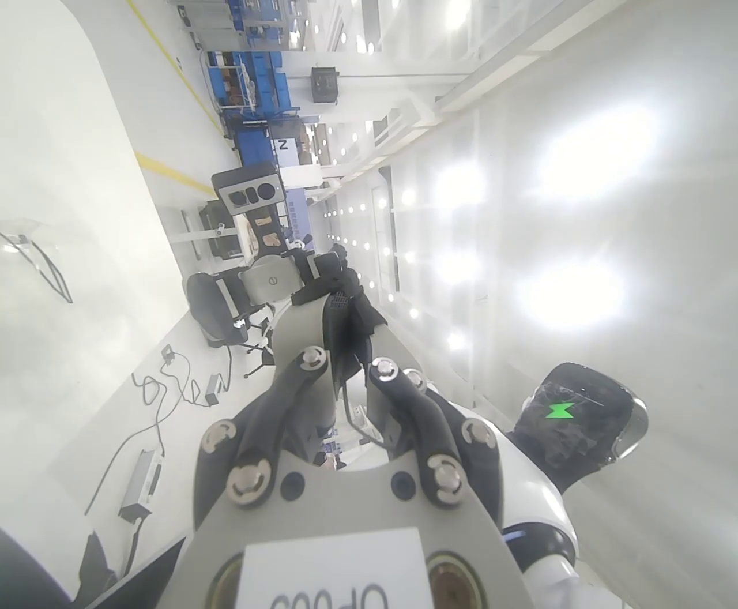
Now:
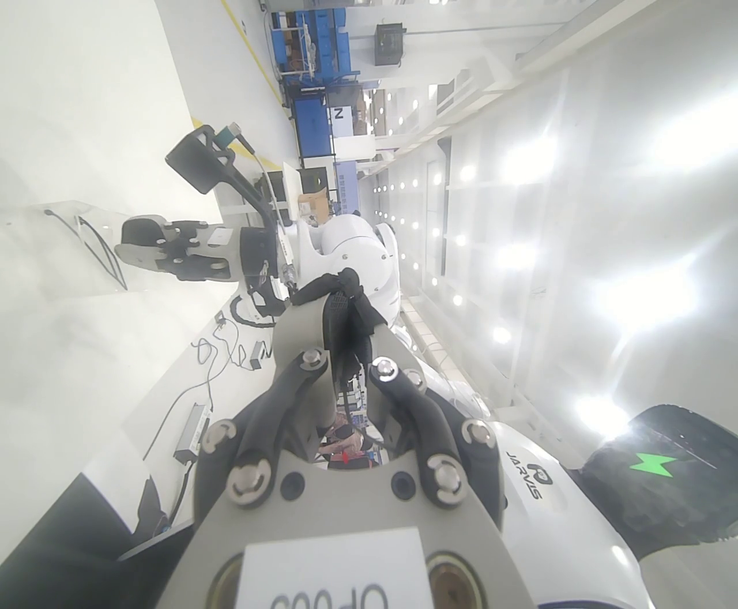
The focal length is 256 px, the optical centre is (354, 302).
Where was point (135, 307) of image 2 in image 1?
[83, 324]
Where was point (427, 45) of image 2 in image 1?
[359, 87]
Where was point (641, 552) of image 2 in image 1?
[562, 487]
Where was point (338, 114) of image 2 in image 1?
[282, 145]
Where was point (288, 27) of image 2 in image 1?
[225, 66]
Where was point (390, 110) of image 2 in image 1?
[332, 142]
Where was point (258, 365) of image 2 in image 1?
[215, 400]
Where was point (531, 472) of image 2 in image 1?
hidden
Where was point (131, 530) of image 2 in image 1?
[71, 597]
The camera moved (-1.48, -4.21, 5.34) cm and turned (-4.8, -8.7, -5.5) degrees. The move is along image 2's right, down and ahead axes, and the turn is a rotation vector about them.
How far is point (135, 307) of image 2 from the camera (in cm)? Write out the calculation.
In image 1: (83, 324)
Lens distortion: small
Without the rotation = (83, 324) rotated by (4.8, 8.7, 5.5) degrees = (155, 280)
Parallax in y = 280 - 307 = -27 px
Pixels from centre = 280 - 302 = -22 px
Depth = (focal length * move down - pixels from centre * move ahead) / parallax = (256 * (-4.21) - (-22) * 5.34) / (-27) = (-1077.76 - (-117.48)) / (-27) = -960.28 / (-27) = 35.6 cm
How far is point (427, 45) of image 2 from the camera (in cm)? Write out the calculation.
In image 1: (359, 87)
Lens distortion: small
Without the rotation = (359, 87) rotated by (4.8, 8.7, 5.5) degrees = (424, 46)
Parallax in x = 424 - 427 = -3 px, too small to triangulate
Estimated depth ~ 468.2 cm
